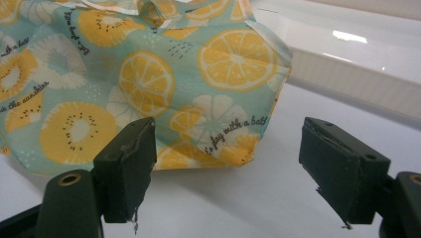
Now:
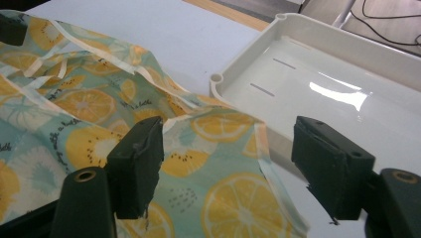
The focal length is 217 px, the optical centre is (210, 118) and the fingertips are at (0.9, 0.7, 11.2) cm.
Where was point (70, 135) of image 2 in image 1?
[81, 12]
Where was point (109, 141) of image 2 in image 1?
[115, 16]
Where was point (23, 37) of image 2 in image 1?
out of view
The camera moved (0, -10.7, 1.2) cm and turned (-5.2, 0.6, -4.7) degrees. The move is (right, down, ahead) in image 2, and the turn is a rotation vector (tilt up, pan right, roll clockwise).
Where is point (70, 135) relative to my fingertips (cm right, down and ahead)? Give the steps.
In image 1: (81, 12)
Lens distortion: small
With the camera's turn undone = (81, 12) rotated by (5.2, -0.6, 4.7) degrees = (81, -26)
Disparity in y = -26 - 135 = -161 px
Pixels from centre = -26 - 118 = -144 px
Depth = (focal length * move down - pixels from centre * move ahead) / disparity = (217 * (-10.7) - (-144) * 1.2) / (-161) = (-2321.9 - (-172.8)) / (-161) = -2149.1 / (-161) = 13.3 cm
Right of the camera = (x - centre x) * depth / focal length = (70 - 210) * 13.3 / 217 = -8.6 cm
Down from the camera = (y - centre y) * depth / focal length = (135 - 118) * 13.3 / 217 = 1.0 cm
Offset = (right, down, depth) - fingertips = (-8.6, 1.0, 13.3) - (0.9, 0.7, 11.2) = (-9.5, 0.3, 2.1) cm
Is that point where the fingertips would close? no
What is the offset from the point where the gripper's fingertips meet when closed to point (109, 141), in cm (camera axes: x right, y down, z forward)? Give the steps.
In image 1: (115, 16)
Lens distortion: small
With the camera's turn undone = (115, 16) rotated by (5.2, -0.6, 4.7) degrees = (117, -18)
Disparity in y = -18 - 141 = -159 px
Pixels from centre = -18 - 118 = -136 px
Depth = (focal length * move down - pixels from centre * move ahead) / disparity = (217 * (-10.7) - (-136) * 1.2) / (-159) = (-2321.9 - (-163.2)) / (-159) = -2158.7 / (-159) = 13.6 cm
Right of the camera = (x - centre x) * depth / focal length = (109 - 210) * 13.6 / 217 = -6.3 cm
Down from the camera = (y - centre y) * depth / focal length = (141 - 118) * 13.6 / 217 = 1.4 cm
Offset = (right, down, depth) - fingertips = (-6.3, 1.4, 13.6) - (0.9, 0.7, 11.2) = (-7.2, 0.7, 2.4) cm
Is that point where the fingertips would close? no
